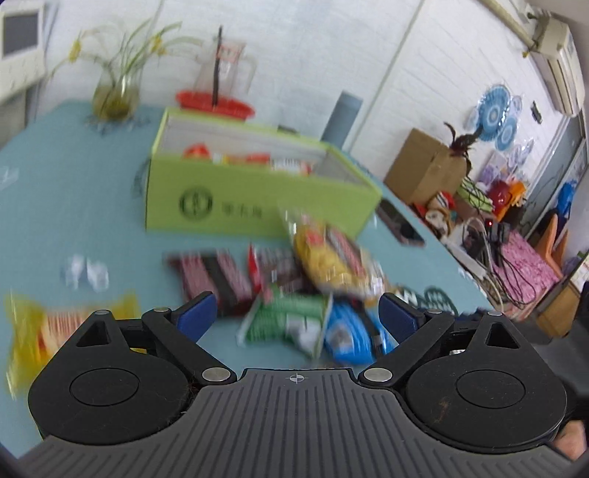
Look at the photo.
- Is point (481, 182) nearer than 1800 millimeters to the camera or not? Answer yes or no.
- Yes
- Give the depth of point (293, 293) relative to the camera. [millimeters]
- 235 millimeters
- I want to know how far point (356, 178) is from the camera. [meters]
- 0.391 meters
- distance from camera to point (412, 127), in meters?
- 0.899 meters
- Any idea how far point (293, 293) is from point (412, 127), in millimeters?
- 897 millimeters
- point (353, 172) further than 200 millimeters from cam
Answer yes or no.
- Yes
